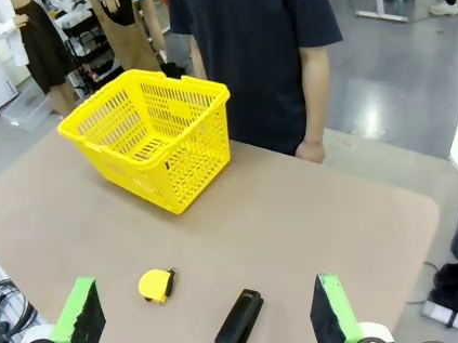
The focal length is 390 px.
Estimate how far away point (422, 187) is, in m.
1.607
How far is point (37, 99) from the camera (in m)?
3.598
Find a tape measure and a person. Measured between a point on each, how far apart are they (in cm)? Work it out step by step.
Tape measure: pixel (154, 285), depth: about 70.4 cm
Person: pixel (257, 12), depth: about 75.7 cm
Difference in the image plane: about 56.9 cm
Depth difference = 75.7 - 70.4 = 5.3 cm
Total distance = sqrt(difference in the image plane^2 + depth difference^2) = sqrt(56.9^2 + 5.3^2) = 57.1 cm
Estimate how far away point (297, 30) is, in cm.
77.4
